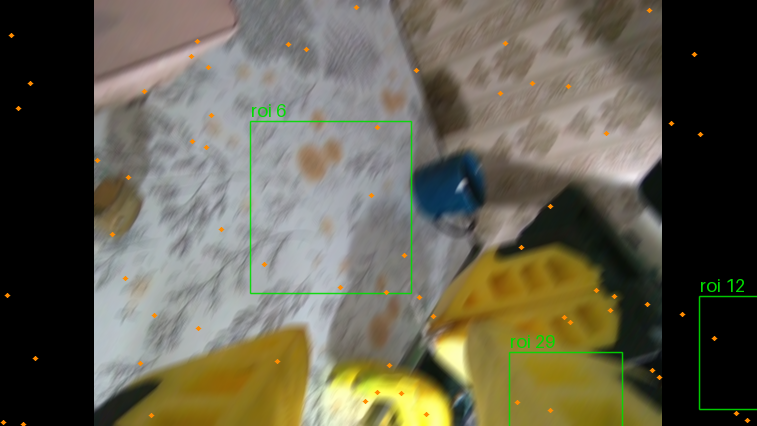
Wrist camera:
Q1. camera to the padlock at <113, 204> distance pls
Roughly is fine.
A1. ~189 mm.

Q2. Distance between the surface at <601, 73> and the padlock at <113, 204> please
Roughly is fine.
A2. ~647 mm.

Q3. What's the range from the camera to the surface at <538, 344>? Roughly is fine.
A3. ~75 mm.

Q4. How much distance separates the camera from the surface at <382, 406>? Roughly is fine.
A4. ~371 mm.

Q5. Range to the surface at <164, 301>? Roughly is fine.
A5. ~222 mm.

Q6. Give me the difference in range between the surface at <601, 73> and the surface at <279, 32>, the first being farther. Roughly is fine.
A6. ~182 mm.

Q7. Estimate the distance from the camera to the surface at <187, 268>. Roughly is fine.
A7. ~238 mm.

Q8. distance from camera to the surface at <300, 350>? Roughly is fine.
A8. ~86 mm.

